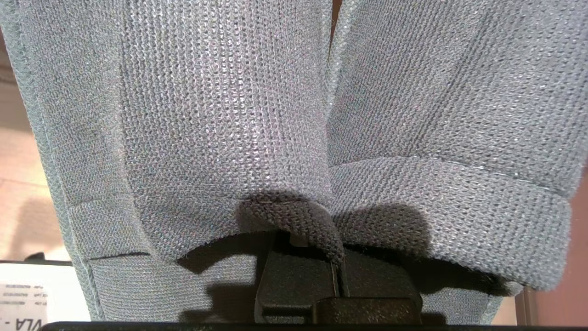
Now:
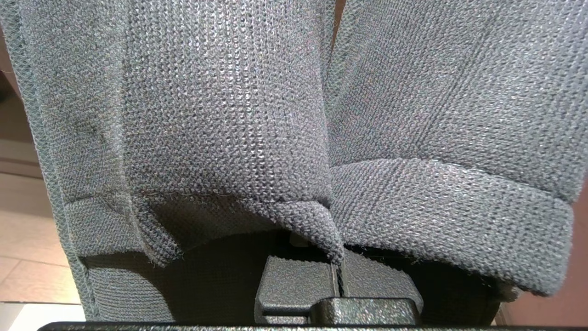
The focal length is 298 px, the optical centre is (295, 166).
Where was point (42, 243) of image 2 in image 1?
[20, 162]
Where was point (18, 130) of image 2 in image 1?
out of view
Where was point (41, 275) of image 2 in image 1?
[28, 197]
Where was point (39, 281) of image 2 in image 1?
[28, 203]
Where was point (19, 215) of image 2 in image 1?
out of view
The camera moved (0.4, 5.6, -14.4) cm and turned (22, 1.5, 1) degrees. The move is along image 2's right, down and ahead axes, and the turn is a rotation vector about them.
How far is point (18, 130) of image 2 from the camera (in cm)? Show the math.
Same point in image 1: out of view, so can't triangulate
Depth ≈ 95.6 cm
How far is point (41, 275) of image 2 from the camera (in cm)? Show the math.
Same point in image 1: (28, 197)
Lens distortion: small
Without the rotation = (28, 197) rotated by (-22, -1.5, -1) degrees = (-21, 333)
Shift in x = -21 - 41 = -62 px
Pixels from centre = -21 - 295 = -316 px
Depth = (focal length · move right - pixels from centre · move ahead) / shift = (298 · 0.4 - (-316) · (-14.4)) / (-62) = (119.2 - 4550.4) / (-62) = -4431.2 / (-62) = 71.5 cm
